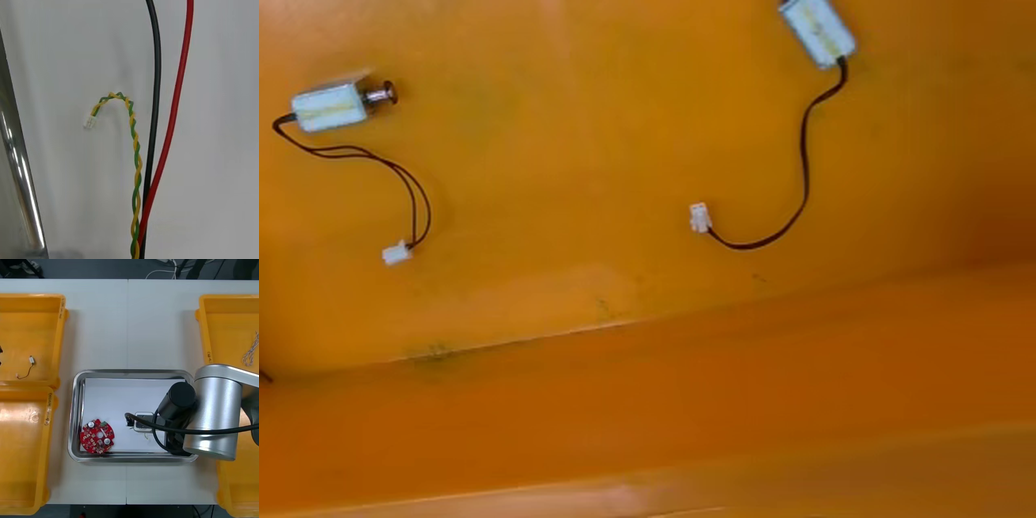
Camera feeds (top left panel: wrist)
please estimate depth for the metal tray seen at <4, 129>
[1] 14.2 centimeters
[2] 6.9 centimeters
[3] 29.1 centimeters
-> 1
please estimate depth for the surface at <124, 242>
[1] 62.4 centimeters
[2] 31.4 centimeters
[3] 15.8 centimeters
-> 3
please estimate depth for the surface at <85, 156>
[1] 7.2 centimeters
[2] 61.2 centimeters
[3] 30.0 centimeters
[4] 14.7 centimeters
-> 4
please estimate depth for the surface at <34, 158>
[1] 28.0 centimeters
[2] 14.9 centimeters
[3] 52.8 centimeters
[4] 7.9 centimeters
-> 2
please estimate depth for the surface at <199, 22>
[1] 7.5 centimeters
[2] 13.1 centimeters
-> 2
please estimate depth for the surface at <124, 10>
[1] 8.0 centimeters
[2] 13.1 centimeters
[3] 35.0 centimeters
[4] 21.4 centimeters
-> 2
